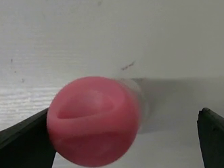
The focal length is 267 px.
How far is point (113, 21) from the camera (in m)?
0.243
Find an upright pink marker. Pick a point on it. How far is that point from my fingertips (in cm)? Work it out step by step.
Where the fingertips would meet: at (128, 113), depth ≈ 14.9 cm
Upright pink marker: at (93, 121), depth ≈ 11.2 cm
Ahead = object depth - fingertip depth = 11.2 - 14.9 = -3.7 cm
Right of the fingertips ≈ -1.3 cm
Down from the fingertips ≈ -0.1 cm
Distance = √(ahead² + right² + down²) = √((-3.7)² + (-1.3)² + (-0.1)²) = 3.9 cm
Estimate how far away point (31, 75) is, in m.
0.246
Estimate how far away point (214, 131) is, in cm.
11.6
